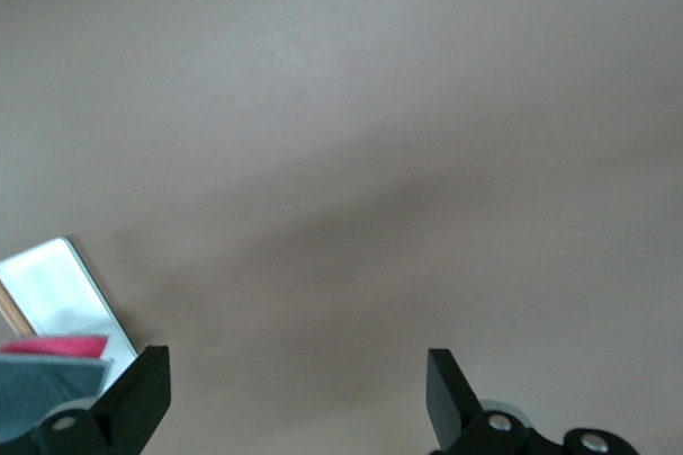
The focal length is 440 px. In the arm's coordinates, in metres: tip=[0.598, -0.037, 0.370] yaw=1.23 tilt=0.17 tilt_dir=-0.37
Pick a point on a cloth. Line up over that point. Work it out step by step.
Cloth: pixel (81, 345)
Going straight down, the gripper lands at: (321, 162)
Offset right in the picture: about -0.268 m
Offset up in the picture: about -0.180 m
Picture right, in the arm's axes = (cos(yaw), sin(yaw)) = (cos(1.23), sin(1.23)) = (0.334, 0.942)
Picture up, in the arm's axes = (-sin(yaw), cos(yaw)) = (-0.942, 0.334)
Move = offset right * picture right + offset up * picture up = -0.268 * (0.334, 0.942) + (-0.180) * (-0.942, 0.334) = (0.080, -0.313) m
Target = tip + move = (0.598, -0.037) + (0.080, -0.313) = (0.678, -0.350) m
Length of the move = sqrt(0.080^2 + (-0.313)^2) = 0.323 m
Already lined up (within 0.02 m)? 0.323 >= 0.02, so no
